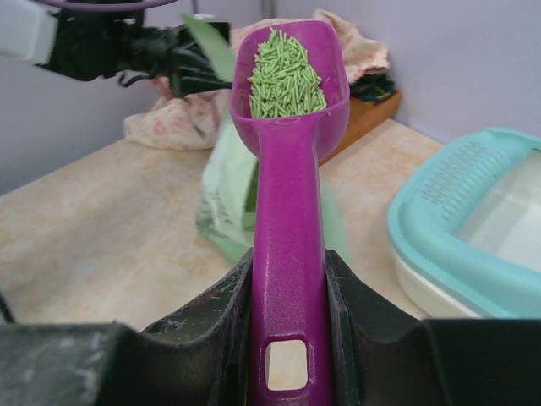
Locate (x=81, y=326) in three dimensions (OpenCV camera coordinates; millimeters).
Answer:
(-18, 12, 36)

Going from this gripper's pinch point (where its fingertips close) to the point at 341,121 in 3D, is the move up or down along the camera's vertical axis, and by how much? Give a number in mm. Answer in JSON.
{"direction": "up", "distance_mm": 59}

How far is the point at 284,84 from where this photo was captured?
0.192 metres

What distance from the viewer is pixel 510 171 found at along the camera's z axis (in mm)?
539

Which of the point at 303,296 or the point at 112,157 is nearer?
the point at 303,296

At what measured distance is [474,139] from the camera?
0.509 meters

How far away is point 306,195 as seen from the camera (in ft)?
0.414

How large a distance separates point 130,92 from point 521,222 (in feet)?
2.487

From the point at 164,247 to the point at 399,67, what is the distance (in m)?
0.549

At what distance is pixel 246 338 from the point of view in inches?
3.69

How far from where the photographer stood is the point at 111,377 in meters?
0.035

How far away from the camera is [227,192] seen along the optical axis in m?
0.359

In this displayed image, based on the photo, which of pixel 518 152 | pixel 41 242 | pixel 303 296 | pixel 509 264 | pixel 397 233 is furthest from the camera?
pixel 41 242

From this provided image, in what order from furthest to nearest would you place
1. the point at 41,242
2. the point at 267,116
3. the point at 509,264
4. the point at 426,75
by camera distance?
the point at 426,75 → the point at 41,242 → the point at 509,264 → the point at 267,116

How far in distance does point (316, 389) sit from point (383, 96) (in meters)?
0.689

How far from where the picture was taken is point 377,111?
27.52 inches

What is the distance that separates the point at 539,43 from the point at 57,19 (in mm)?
619

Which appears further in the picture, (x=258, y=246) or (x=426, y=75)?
(x=426, y=75)

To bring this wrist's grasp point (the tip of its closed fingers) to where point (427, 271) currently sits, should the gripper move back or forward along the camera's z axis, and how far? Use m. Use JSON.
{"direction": "forward", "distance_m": 0.223}

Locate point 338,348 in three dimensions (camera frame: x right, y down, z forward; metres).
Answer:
(0.016, 0.033, 0.082)

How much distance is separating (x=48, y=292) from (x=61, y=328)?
1.857 feet

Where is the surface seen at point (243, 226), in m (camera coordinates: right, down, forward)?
(-0.024, 0.021, 0.332)

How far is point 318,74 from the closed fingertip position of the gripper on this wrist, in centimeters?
10.3

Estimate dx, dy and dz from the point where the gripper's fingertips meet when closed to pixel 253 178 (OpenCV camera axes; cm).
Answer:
(-2.5, -4.3, 18.8)

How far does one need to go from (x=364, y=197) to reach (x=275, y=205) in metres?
0.498

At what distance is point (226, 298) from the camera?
0.308 feet

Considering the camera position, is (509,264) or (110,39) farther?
(110,39)
